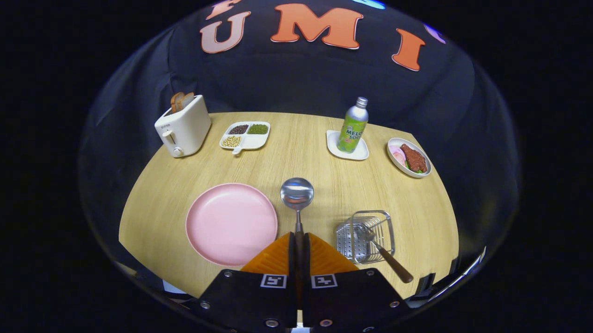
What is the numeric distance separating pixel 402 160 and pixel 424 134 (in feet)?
1.554

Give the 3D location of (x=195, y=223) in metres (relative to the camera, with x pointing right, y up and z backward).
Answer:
(-0.226, -0.142, -0.262)

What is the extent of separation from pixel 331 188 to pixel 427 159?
42.9 cm

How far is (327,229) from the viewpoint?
29.0 cm

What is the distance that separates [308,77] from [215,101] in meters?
0.543

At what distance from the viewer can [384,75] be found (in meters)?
0.466

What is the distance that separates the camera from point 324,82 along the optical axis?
56.9cm

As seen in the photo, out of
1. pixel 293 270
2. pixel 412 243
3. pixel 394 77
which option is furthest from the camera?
pixel 394 77

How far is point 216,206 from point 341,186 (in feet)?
1.009

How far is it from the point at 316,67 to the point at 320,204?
2.003ft

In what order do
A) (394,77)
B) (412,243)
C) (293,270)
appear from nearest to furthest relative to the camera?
(293,270) < (412,243) < (394,77)

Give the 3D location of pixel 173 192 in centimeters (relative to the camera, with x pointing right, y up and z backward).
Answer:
(-35.2, -7.8, -32.6)

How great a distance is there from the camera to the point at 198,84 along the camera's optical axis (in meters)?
0.621

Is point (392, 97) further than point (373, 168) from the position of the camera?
Yes

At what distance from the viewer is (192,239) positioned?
22.5cm

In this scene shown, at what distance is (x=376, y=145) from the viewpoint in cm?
50.2

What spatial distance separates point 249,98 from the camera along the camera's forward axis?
68.7 cm

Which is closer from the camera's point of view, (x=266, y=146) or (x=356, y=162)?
(x=356, y=162)

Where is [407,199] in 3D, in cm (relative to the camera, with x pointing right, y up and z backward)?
(31.5, -10.5, -33.8)

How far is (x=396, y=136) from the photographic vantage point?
0.562 metres

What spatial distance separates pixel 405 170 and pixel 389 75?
0.491m

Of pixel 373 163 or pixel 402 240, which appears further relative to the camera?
pixel 373 163

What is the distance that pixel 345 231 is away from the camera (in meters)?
0.263
